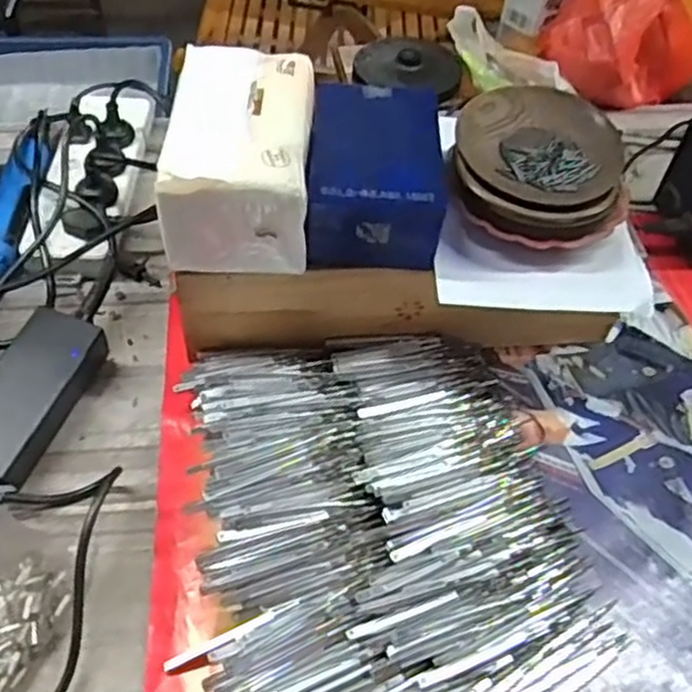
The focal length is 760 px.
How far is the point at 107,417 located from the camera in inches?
21.74

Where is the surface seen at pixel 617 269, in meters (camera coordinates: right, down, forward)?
(0.191, -0.054, 0.542)

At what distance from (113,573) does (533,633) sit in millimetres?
259

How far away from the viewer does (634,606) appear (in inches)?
19.42

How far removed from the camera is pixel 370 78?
3.252 ft

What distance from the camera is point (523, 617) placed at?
1.535 ft

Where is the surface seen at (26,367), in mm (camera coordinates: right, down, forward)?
(-226, 15, 529)

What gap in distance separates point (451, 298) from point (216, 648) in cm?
26.2

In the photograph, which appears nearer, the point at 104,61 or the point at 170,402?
the point at 170,402

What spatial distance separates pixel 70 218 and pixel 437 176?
0.31 metres

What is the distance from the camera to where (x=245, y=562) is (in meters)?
0.46

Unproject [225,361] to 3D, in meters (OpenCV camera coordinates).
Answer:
(-0.090, 0.011, 0.564)

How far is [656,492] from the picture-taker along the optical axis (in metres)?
0.55

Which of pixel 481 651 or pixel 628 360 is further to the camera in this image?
pixel 628 360

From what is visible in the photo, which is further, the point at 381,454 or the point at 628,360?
the point at 628,360

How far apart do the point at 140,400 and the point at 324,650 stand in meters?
0.23

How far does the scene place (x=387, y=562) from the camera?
47.6cm

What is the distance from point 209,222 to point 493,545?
269mm

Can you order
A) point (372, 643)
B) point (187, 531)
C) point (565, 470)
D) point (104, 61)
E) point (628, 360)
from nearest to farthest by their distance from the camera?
point (372, 643)
point (187, 531)
point (565, 470)
point (628, 360)
point (104, 61)

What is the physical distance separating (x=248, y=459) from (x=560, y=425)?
0.783 ft

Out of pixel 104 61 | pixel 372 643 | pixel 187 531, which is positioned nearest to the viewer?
pixel 372 643

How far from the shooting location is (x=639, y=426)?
0.58 m

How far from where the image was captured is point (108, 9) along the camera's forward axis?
2075 mm
